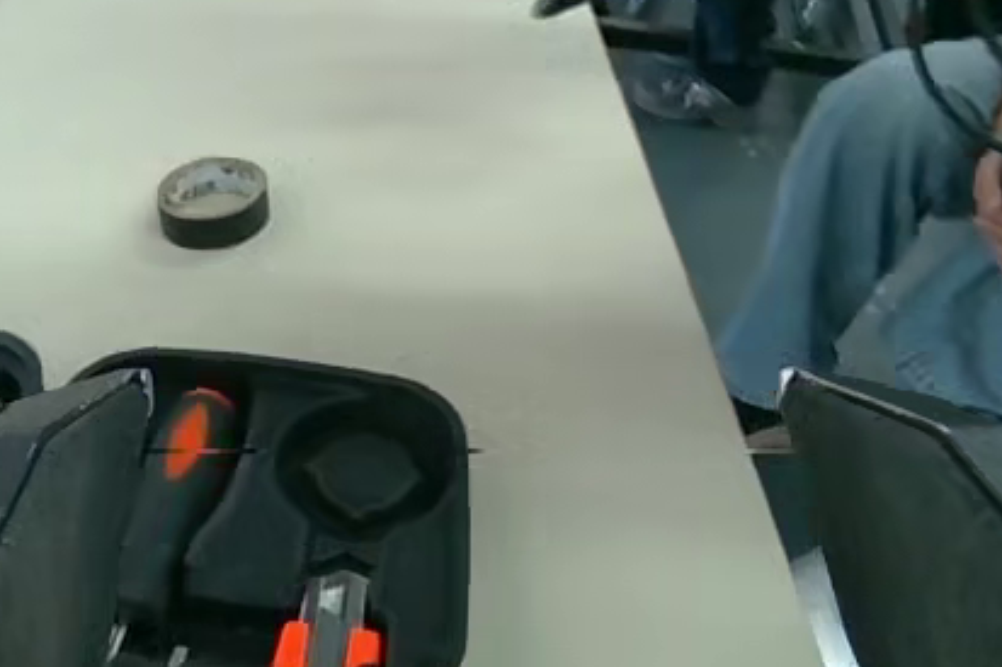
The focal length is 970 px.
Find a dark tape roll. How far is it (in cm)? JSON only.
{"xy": [214, 204], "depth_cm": 43.2}
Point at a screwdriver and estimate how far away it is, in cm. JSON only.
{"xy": [192, 454], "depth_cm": 30.5}
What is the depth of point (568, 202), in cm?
46.1
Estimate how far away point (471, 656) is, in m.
0.283
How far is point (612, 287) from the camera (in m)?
0.413
